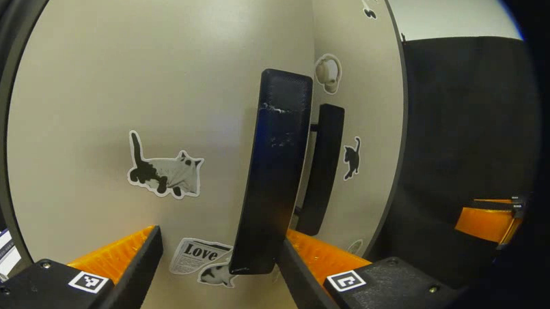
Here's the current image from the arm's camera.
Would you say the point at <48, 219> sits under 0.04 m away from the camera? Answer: No
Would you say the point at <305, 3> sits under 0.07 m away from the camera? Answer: No
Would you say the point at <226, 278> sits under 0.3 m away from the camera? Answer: Yes
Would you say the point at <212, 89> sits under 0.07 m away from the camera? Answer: No
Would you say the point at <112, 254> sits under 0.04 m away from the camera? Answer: No
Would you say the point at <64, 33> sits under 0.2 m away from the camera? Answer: Yes
